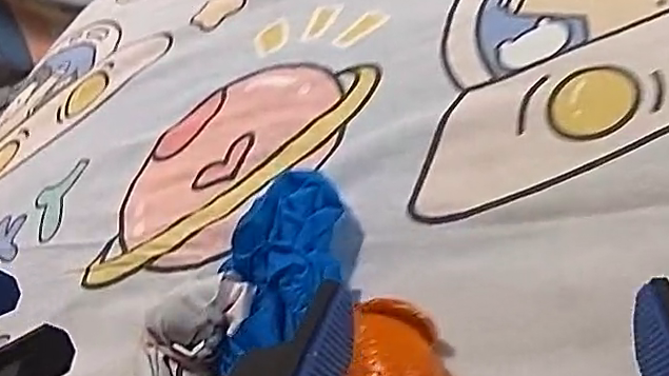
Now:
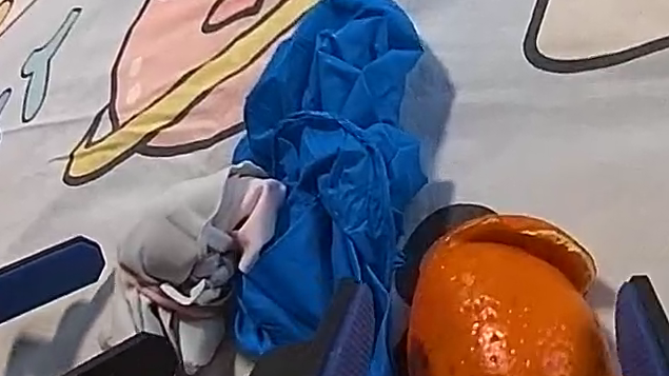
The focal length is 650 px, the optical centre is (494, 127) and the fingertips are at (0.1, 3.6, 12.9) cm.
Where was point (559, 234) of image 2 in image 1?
[418, 310]
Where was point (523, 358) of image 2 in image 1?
out of view
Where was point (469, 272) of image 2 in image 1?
[364, 327]
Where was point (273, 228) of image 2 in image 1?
[249, 310]
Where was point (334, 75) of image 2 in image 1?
[289, 221]
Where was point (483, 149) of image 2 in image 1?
[379, 269]
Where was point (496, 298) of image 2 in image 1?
[378, 340]
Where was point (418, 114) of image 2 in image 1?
[341, 249]
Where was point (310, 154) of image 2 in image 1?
[273, 267]
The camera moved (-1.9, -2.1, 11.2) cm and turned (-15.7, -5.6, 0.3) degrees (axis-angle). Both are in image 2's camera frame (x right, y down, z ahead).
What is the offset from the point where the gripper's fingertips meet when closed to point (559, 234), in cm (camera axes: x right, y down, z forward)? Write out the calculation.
Match in image 1: (418, 310)
Lens distortion: too large to triangulate
Depth by eye: about 13.6 cm
Right of the camera = (x - centre x) * depth / focal length = (559 - 494) * 13.6 / 650 = 1.4 cm
Down from the camera = (y - centre y) * depth / focal length = (234 - 127) * 13.6 / 650 = 2.2 cm
From the fingertips = (right, down, depth) - fingertips = (1.4, 2.2, 13.6) - (0.1, 3.6, 12.9) = (1.3, -1.4, 0.7) cm
Between the fingers? maybe
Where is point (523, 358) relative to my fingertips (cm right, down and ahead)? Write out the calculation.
Match in image 1: out of view, so can't triangulate
Depth by eye: about 11.5 cm
Right of the camera: about 0.5 cm
Down from the camera: about 4.3 cm
From the fingertips = (right, down, depth) - fingertips = (0.5, 4.3, 11.5) - (0.1, 3.6, 12.9) = (0.4, 0.7, -1.4) cm
Between the fingers? yes
